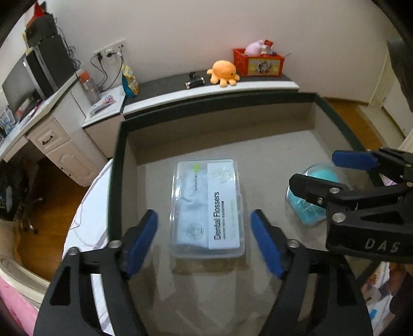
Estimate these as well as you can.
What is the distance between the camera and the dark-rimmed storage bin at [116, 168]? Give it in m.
~0.13m.
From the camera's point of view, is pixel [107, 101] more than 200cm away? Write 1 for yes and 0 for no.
0
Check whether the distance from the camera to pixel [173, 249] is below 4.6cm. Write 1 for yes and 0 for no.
0
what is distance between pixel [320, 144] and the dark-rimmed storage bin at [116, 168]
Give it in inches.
~10in.
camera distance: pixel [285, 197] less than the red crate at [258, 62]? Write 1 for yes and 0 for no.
1
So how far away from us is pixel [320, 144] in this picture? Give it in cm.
~19cm.
